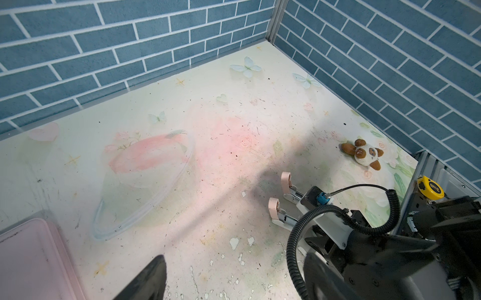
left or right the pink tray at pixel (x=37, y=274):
left
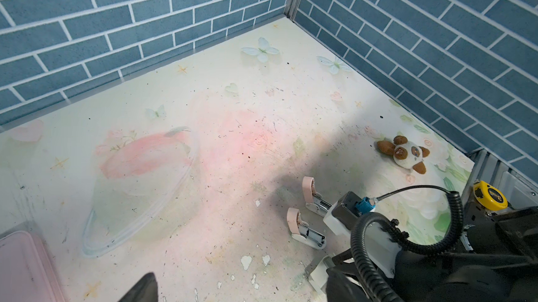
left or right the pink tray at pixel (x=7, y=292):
left
